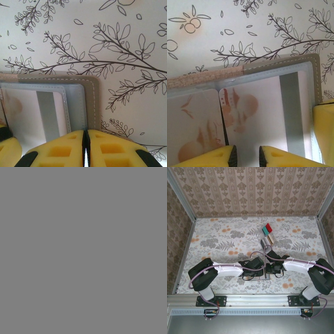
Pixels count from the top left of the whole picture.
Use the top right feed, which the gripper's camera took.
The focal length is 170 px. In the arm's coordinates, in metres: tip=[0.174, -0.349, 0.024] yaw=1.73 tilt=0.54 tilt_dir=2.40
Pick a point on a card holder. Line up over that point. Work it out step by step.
Card holder: pixel (315, 76)
Going straight down, the gripper lands at: (244, 150)
Offset right in the picture ≈ 0.056 m
Offset up in the picture ≈ 0.041 m
Picture right, in the arm's axes = (cos(yaw), sin(yaw)) = (cos(1.73), sin(1.73)) = (-0.159, 0.987)
Picture up, in the arm's axes = (-sin(yaw), cos(yaw)) = (-0.987, -0.159)
Move = offset right * picture right + offset up * picture up = 0.056 * (-0.159, 0.987) + 0.041 * (-0.987, -0.159) = (-0.049, 0.049) m
Target = tip + move = (0.174, -0.349) + (-0.049, 0.049) = (0.125, -0.300) m
Distance to move = sqrt((-0.049)^2 + 0.049^2) = 0.069 m
Lined up before moving (within 0.02 m)? 0.069 >= 0.02, so no
